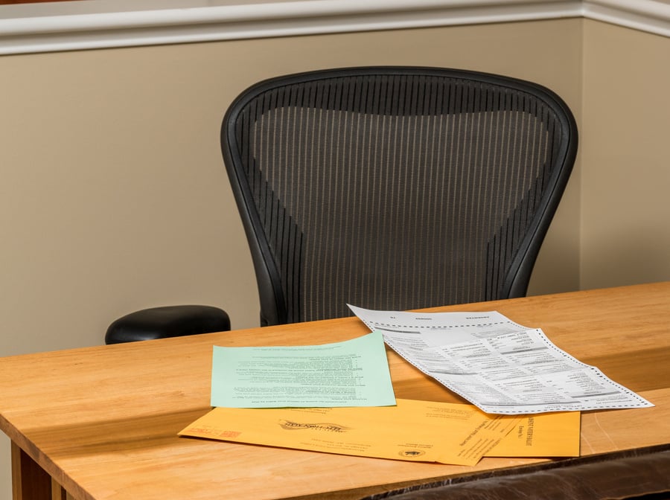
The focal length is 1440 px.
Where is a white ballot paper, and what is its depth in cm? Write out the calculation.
Location: (496, 363)
Opposite edges: (351, 309), (651, 405)
Span in pixels = sqrt((651 - 351)^2 + (405 - 309)^2) = 315 px
Real span ≈ 37.4 cm
Depth = focal length * real span / span in pixels = 1440 * 37.4 / 315 = 171.0 cm
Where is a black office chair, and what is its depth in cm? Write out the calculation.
Location: (394, 186)
Opposite edges: (107, 338), (572, 164)
Span in pixels = sqrt((572 - 107)^2 + (338 - 164)^2) = 496 px
Real span ≈ 80.3 cm
Depth = focal length * real span / span in pixels = 1440 * 80.3 / 496 = 233.1 cm
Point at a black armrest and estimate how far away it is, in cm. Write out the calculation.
Location: (167, 324)
Opposite edges: (106, 332), (227, 316)
Span in pixels = sqrt((227 - 106)^2 + (332 - 316)^2) = 122 px
Real span ≈ 16.9 cm
Depth = focal length * real span / span in pixels = 1440 * 16.9 / 122 = 199.5 cm
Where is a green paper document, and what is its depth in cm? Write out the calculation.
Location: (304, 375)
Opposite edges: (211, 379), (388, 372)
Span in pixels = sqrt((388 - 211)^2 + (379 - 372)^2) = 177 px
Real span ≈ 20.8 cm
Depth = focal length * real span / span in pixels = 1440 * 20.8 / 177 = 169.2 cm
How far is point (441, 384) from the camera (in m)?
1.665
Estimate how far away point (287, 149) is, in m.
2.305
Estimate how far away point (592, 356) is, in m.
1.751
